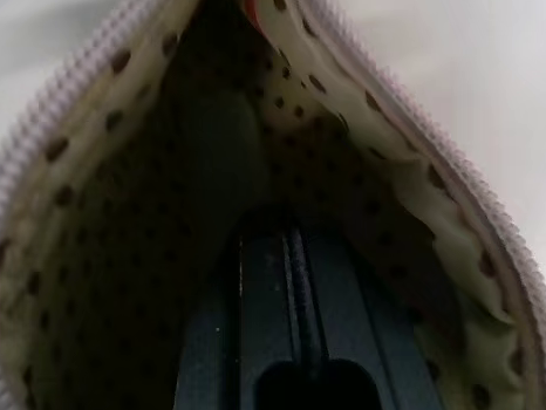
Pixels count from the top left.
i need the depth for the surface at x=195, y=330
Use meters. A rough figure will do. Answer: 0.06 m.
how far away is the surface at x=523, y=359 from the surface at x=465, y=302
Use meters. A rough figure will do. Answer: 0.01 m.
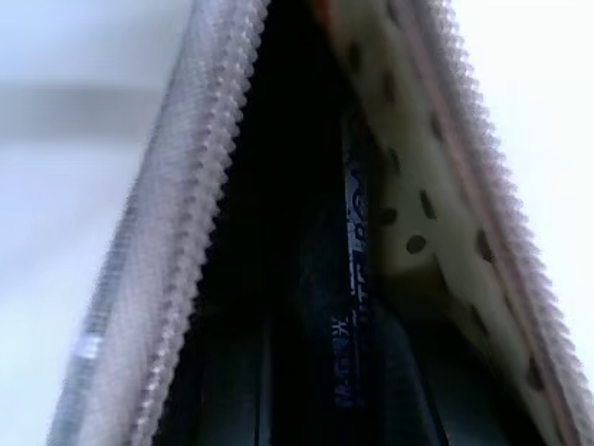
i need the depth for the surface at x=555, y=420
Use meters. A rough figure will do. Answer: 0.06 m.
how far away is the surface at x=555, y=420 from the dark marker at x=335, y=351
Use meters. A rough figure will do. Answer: 0.03 m.
